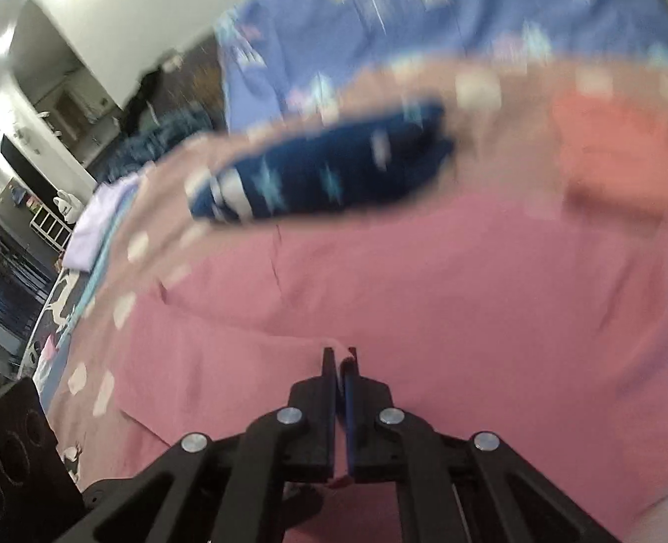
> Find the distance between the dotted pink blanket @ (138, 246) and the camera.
About 22.3 inches
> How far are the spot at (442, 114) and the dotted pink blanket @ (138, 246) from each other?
About 24.6 inches
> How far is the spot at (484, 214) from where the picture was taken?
About 8.2 inches
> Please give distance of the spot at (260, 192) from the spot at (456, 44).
About 25.7 inches
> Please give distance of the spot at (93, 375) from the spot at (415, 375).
About 19.3 inches
